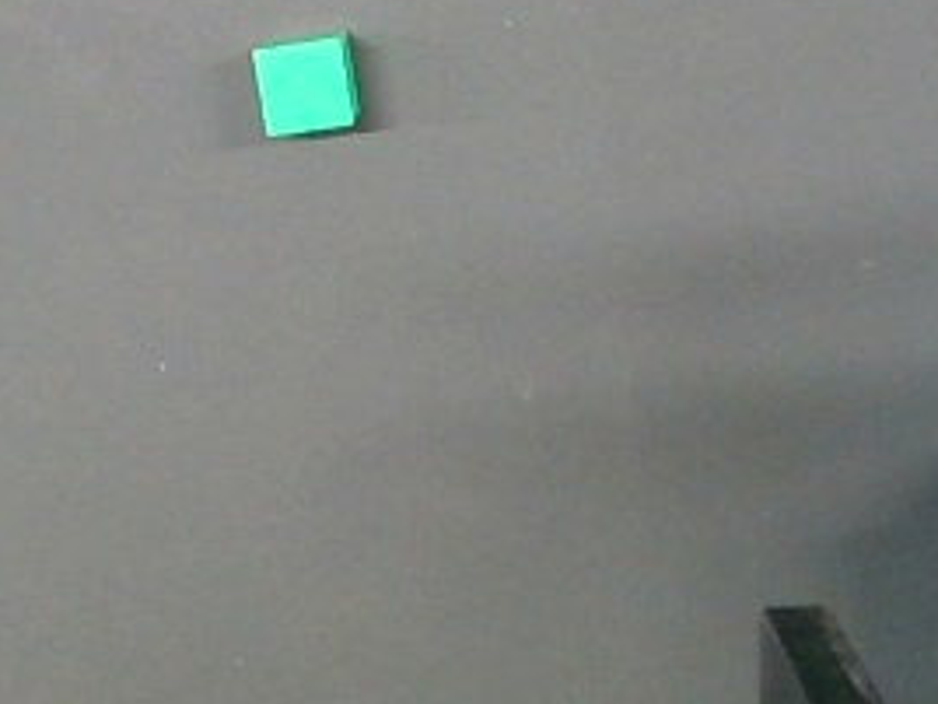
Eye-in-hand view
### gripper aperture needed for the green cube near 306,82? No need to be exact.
4 cm

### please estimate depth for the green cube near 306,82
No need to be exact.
54 cm

